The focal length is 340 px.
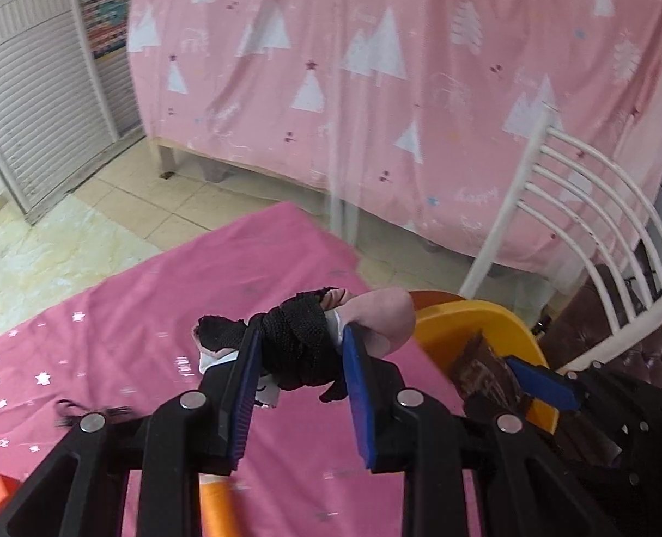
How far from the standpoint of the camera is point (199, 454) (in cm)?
6.3

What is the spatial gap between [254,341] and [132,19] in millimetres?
1571

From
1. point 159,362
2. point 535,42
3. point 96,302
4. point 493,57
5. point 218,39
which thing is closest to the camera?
point 159,362

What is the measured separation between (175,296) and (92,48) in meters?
1.967

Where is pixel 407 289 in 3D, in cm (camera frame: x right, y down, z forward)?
(28.3, 7.9, 120.8)

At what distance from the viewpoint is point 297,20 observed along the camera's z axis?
2.701 feet

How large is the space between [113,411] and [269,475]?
0.411ft

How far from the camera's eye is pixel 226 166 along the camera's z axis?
152.1 cm

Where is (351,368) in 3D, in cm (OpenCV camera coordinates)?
(0.6, 2.9, 9.6)

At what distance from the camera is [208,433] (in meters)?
0.068

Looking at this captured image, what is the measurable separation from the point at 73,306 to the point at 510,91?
1117 mm

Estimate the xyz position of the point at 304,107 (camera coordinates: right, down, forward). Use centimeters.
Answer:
(-7.9, -52.9, 100.8)

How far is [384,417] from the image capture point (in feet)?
0.243

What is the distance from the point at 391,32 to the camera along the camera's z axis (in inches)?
30.08

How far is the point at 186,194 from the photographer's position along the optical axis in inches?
58.53

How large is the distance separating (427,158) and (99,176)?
1.792 metres

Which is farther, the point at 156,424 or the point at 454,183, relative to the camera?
the point at 454,183

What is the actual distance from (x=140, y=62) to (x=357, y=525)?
160.9cm

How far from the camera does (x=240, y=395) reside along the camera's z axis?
0.079 meters

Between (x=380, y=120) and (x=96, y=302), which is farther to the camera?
(x=380, y=120)

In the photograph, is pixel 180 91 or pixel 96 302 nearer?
pixel 96 302

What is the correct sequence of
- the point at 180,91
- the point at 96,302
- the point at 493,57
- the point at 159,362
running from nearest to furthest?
the point at 159,362
the point at 96,302
the point at 493,57
the point at 180,91

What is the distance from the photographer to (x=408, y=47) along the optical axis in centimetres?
76.9
